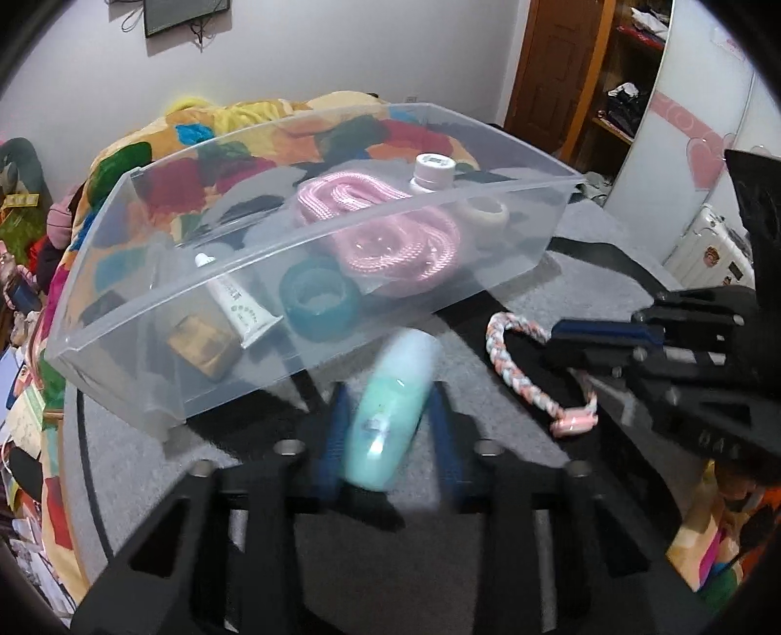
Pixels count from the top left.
1. Tell me the distance from the viewpoint to the mint green bottle. Answer in centimetres. Just the number.
10.6
2. Not the length, the width: how wide is the mint green bottle in centimetres? Just the number.
2.4
